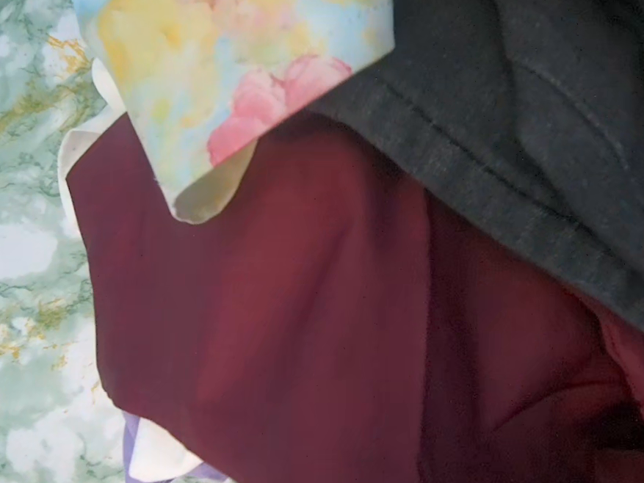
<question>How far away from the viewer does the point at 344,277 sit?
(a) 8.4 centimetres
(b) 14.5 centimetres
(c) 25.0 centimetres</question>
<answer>(b) 14.5 centimetres</answer>
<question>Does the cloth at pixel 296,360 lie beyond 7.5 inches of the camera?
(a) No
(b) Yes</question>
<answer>(a) No</answer>
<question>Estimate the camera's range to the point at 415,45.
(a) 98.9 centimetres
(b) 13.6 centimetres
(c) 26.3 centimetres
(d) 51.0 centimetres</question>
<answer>(b) 13.6 centimetres</answer>
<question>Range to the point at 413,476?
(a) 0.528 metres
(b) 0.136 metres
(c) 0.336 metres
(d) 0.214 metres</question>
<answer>(b) 0.136 metres</answer>
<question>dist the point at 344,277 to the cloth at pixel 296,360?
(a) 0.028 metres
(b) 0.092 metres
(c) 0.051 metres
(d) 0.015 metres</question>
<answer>(a) 0.028 metres</answer>
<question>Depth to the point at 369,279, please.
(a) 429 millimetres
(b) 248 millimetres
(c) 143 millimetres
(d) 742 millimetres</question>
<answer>(c) 143 millimetres</answer>
